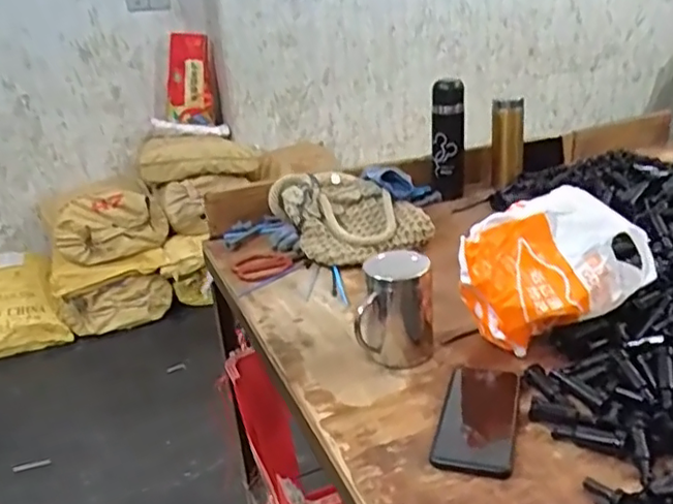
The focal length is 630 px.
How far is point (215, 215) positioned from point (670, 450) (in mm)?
830

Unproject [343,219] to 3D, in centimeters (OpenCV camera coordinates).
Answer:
(1.2, -5.5, 106.6)

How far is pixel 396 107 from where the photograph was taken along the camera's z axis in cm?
274.3

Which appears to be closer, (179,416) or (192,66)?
(179,416)

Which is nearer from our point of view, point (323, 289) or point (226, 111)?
point (323, 289)

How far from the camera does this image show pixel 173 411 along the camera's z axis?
6.102ft

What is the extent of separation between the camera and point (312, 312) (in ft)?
2.852

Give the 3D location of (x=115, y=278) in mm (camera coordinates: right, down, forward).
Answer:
(-797, 95, 2261)

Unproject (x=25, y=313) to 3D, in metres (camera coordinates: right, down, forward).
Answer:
(-1.075, 0.212, 2.169)

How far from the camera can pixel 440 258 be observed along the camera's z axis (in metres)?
1.022

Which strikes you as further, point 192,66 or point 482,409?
point 192,66

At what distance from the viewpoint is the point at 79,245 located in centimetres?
217.2

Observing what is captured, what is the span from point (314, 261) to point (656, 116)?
854mm

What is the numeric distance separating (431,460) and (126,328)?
74.38 inches

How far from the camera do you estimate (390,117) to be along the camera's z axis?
276.3 centimetres

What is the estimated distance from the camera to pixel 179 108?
8.236ft

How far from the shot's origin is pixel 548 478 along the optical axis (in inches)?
21.95

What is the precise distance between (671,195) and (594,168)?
0.563 ft

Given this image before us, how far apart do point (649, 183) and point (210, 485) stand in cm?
119.2

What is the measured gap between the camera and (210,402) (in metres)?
1.817

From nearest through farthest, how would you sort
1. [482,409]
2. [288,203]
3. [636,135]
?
[482,409] < [288,203] < [636,135]

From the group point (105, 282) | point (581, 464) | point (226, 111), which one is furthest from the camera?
point (226, 111)

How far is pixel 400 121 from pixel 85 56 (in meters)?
1.331
